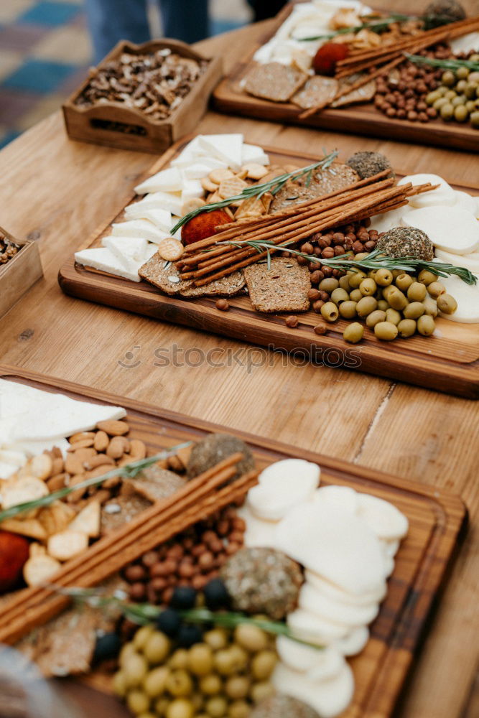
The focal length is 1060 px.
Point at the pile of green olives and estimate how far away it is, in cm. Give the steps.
Pixel: (387, 303)
Opposite edges: (322, 304), (456, 303)
Apparent size = sqrt((456 - 322)^2 + (304 - 303)^2) = 134 px
Real size: about 12.6 cm
Distance from the camera = focal length * real size / apparent size = 1060 * 12.6 / 134 = 99.7 cm
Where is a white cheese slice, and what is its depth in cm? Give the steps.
Pixel: (332, 546)
Opposite edges: (285, 517), (383, 577)
Apparent size = sqrt((383 - 285)^2 + (577 - 517)^2) = 115 px
Real size: about 8.6 cm
Distance from the camera = focal length * real size / apparent size = 1060 * 8.6 / 115 = 79.3 cm
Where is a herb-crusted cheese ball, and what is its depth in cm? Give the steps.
Pixel: (262, 581)
Opposite edges: (222, 566), (297, 594)
Apparent size = sqrt((297 - 222)^2 + (594 - 566)^2) = 80 px
Real size: about 5.8 cm
Distance from the camera = focal length * real size / apparent size = 1060 * 5.8 / 80 = 76.8 cm
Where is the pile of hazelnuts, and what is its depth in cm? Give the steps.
Pixel: (411, 88)
Opposite edges: (386, 115), (449, 47)
Apparent size = sqrt((449 - 386)^2 + (115 - 47)^2) = 93 px
Real size: about 11.4 cm
Distance from the camera = focal length * real size / apparent size = 1060 * 11.4 / 93 = 129.9 cm
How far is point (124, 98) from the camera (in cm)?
127.6
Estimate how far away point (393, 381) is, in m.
0.99
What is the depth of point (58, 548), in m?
0.81
